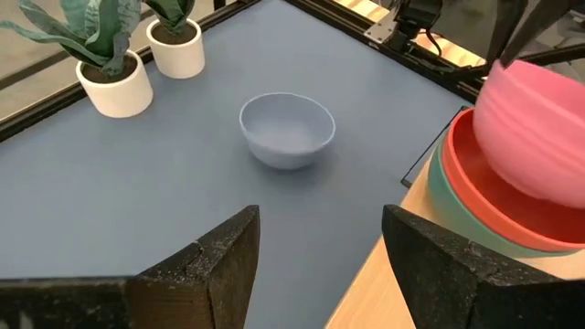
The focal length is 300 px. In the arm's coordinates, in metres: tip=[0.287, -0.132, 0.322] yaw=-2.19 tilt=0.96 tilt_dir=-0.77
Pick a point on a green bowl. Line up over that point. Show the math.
Green bowl: pixel (460, 220)
Spot straight below the gripper: (248, 323)
Gap right in the picture ≈ 0.184 m
Gap up in the picture ≈ 0.073 m
Picture right, in the arm's axes = (cos(yaw), sin(yaw)) = (cos(-2.19), sin(-2.19)) = (-0.580, -0.814)
Picture up, in the arm's axes = (-sin(yaw), cos(yaw)) = (0.814, -0.580)
Move = gap right * picture right + gap up * picture up = 0.184 * (-0.580, -0.814) + 0.073 * (0.814, -0.580) = (-0.047, -0.192) m
New position = tip + move = (0.287, -0.132) + (-0.047, -0.192) = (0.240, -0.324) m
Length of the move = sqrt((-0.047)^2 + (-0.192)^2) = 0.198 m
Lined up to begin with (within 0.02 m)? 0.198 >= 0.02, so no
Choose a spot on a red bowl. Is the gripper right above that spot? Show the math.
Red bowl: pixel (537, 223)
Spot straight below the gripper: (248, 323)
Gap right in the picture ≈ 0.245 m
Gap up in the picture ≈ 0.065 m
Picture right, in the arm's axes = (cos(yaw), sin(yaw)) = (cos(-2.19), sin(-2.19)) = (-0.580, -0.814)
Picture up, in the arm's axes = (-sin(yaw), cos(yaw)) = (0.814, -0.580)
Move = gap right * picture right + gap up * picture up = 0.245 * (-0.580, -0.814) + 0.065 * (0.814, -0.580) = (-0.089, -0.237) m
New position = tip + move = (0.287, -0.132) + (-0.089, -0.237) = (0.198, -0.369) m
Length of the move = sqrt((-0.089)^2 + (-0.237)^2) = 0.253 m
Lined up (within 0.02 m)? 0.253 >= 0.02, so no
